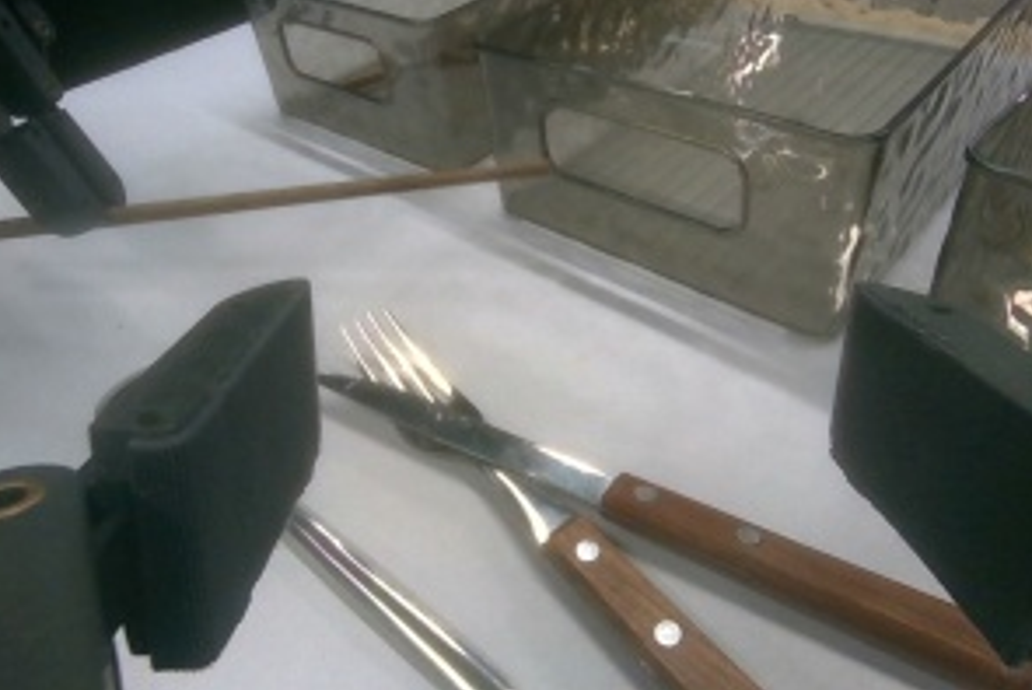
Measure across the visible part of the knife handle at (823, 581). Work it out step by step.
Real span ≈ 1.3 cm
Edge pixels: (810, 610), (834, 560)
Span in pixels = √((834 - 810)² + (610 - 560)²) = 55 px
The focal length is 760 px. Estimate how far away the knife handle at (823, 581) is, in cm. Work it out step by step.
Distance = focal length × real span / span in pixels = 760 × 1.3 / 55 = 18.0 cm
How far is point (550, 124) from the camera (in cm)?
29.2
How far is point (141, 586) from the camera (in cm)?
6.6
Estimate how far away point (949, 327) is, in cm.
8.5
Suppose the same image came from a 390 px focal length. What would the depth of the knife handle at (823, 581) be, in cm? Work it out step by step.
Distance = focal length × real span / span in pixels = 390 × 1.3 / 55 = 9.2 cm
